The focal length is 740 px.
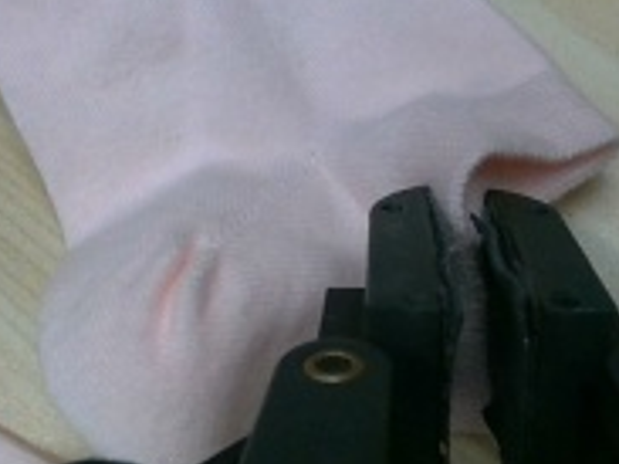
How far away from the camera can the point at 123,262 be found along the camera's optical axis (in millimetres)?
107

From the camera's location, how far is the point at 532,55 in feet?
0.368

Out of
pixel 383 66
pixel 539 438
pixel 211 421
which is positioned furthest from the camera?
pixel 383 66

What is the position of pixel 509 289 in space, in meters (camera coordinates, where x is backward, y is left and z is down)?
(-0.081, -0.022, 0.006)

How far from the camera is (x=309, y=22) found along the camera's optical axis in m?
0.125

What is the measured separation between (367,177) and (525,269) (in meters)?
0.032

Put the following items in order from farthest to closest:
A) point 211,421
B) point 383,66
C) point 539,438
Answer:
1. point 383,66
2. point 211,421
3. point 539,438

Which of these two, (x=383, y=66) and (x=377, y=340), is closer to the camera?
(x=377, y=340)

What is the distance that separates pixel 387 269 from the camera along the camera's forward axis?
0.275 ft

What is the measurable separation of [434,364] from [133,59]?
0.079 metres

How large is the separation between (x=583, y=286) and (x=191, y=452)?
52mm

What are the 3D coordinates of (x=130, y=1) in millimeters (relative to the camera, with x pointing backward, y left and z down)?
(-133, 31, -41)

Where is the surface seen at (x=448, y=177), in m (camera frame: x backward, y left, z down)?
(-0.101, -0.020, -0.008)

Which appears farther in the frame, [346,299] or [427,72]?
[427,72]

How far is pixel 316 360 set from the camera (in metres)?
0.074

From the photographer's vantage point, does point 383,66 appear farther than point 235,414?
Yes

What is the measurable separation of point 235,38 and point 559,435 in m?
0.082

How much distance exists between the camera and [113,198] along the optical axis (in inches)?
4.59

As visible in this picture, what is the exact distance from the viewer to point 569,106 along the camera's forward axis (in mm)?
104

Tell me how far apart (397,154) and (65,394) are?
5.6 cm

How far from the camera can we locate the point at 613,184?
0.113 m

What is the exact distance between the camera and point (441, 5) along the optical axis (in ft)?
0.394

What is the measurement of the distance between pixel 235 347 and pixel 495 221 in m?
0.038
